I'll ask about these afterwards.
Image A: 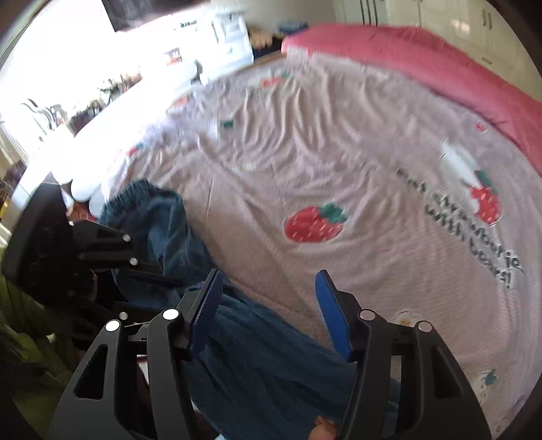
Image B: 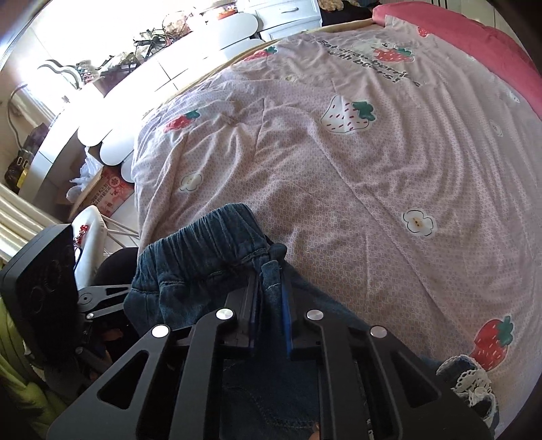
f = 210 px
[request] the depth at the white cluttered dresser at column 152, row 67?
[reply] 758 millimeters.
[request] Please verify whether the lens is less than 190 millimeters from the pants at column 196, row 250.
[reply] Yes.
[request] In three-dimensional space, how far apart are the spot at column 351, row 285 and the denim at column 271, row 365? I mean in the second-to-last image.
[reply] 109 millimeters.
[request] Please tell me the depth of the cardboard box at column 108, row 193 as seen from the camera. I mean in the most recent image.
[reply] 1067 millimeters.
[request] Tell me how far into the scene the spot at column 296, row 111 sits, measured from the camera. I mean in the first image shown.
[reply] 380 millimeters.
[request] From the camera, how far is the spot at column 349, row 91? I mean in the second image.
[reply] 235 millimeters.
